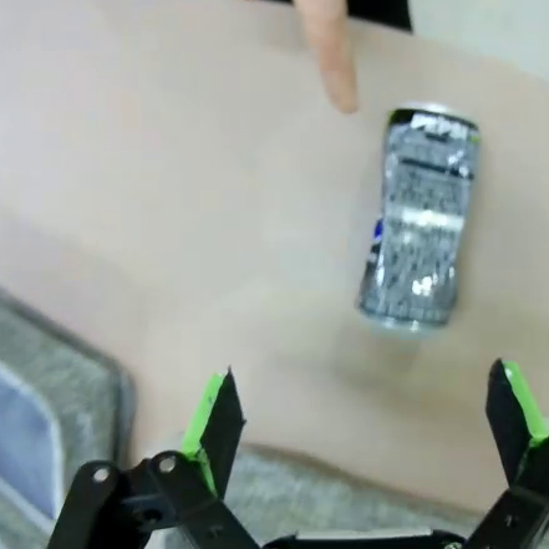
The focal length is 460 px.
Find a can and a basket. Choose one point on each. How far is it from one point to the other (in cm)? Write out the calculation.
Can: pixel (421, 232), depth ~ 21.8 cm
Basket: pixel (16, 376), depth ~ 22.3 cm
Difference across the image ~ 25.1 cm
Depth difference = 22.3 - 21.8 = 0.5 cm
Total distance = sqrt(difference across the image**2 + depth difference**2) = sqrt(25.1**2 + 0.5**2) = 25.1 cm
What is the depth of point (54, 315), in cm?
31.2
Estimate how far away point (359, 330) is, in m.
0.270
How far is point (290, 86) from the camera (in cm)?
27.6
